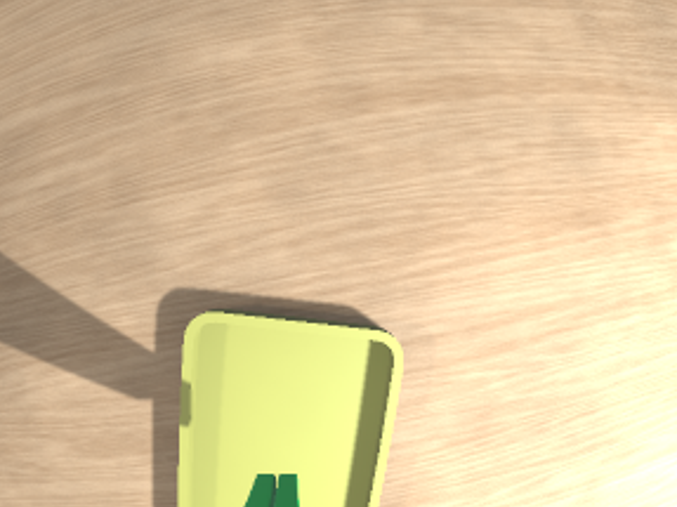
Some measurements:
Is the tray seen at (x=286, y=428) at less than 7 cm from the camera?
No.

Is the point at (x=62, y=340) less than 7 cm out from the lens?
No.

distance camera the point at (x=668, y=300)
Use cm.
17.3

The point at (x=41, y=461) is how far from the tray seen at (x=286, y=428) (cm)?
11.6

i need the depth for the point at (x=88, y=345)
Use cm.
15.6

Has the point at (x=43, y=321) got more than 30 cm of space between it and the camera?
No.

